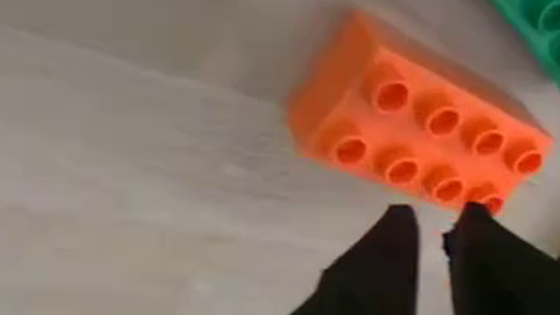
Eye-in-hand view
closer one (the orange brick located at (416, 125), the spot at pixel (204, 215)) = the orange brick located at (416, 125)
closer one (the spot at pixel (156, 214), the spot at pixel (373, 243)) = the spot at pixel (373, 243)
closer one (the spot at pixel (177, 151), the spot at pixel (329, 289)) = the spot at pixel (329, 289)
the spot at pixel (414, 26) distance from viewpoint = 14 centimetres
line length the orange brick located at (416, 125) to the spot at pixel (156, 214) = 7 centimetres
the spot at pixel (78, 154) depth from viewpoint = 15 centimetres
